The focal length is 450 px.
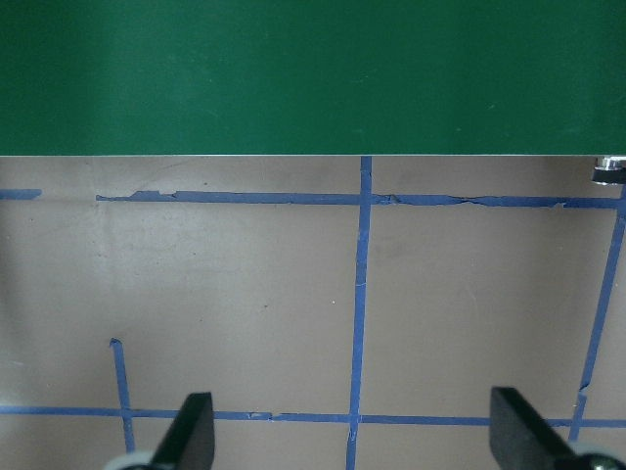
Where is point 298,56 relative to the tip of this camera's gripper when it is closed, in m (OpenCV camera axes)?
(-0.023, -0.183, 0.158)

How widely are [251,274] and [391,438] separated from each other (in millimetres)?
236

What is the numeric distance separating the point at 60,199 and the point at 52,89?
0.130 m

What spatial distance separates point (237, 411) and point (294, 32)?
1.236 feet

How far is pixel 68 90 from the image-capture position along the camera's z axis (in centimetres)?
32.7

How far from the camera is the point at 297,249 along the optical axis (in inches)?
17.03

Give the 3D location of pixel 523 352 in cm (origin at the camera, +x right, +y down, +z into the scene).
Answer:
(21.1, 11.9, 45.9)

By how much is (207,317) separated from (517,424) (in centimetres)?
37.0

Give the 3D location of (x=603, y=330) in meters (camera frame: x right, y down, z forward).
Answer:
(0.286, 0.095, 0.450)

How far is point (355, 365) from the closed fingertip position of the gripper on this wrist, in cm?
31.7

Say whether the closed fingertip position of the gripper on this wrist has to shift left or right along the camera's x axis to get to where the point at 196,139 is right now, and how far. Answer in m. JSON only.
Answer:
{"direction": "left", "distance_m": 0.099}

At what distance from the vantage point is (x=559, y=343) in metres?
0.455

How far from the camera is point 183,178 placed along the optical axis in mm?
416

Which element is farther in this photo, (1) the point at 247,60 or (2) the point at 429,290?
(2) the point at 429,290

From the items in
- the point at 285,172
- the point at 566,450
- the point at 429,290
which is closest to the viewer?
the point at 566,450

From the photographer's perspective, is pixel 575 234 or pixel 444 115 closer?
pixel 444 115

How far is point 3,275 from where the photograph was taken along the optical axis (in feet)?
1.466

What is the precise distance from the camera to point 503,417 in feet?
0.441

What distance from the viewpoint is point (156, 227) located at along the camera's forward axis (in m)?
0.430

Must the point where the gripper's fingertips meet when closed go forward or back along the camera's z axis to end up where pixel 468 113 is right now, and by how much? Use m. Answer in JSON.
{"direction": "forward", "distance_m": 0.164}

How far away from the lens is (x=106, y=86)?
1.068 ft

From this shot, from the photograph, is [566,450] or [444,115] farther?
[444,115]

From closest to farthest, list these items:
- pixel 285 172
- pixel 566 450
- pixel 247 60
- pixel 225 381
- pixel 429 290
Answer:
pixel 566 450, pixel 247 60, pixel 285 172, pixel 429 290, pixel 225 381

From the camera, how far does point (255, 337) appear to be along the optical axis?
0.460 meters

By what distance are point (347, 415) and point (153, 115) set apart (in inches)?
13.90

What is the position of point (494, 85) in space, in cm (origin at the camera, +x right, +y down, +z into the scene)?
(12.6, -10.5, 32.0)

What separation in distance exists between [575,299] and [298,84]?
335 mm
